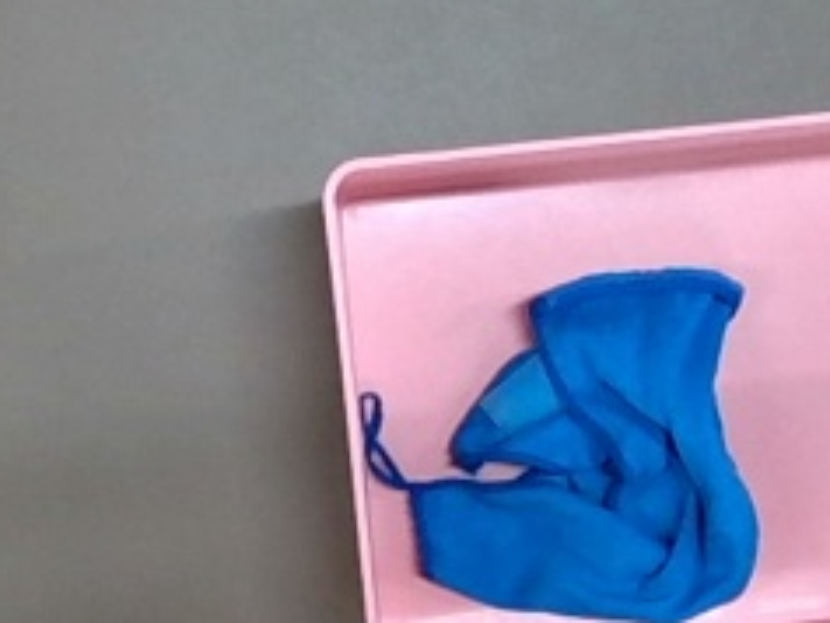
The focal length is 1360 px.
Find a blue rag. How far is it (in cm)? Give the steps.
Pixel: (628, 519)
Edges: (546, 292), (570, 613)
Apparent span = sqrt((570 - 546)^2 + (613 - 292)^2) = 322 px
Actual span ≈ 14.6 cm
Depth = focal length * actual span / apparent span = 1360 * 14.6 / 322 = 61.7 cm
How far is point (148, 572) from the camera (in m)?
0.636
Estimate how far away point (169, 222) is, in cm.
61.5
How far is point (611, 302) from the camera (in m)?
0.595
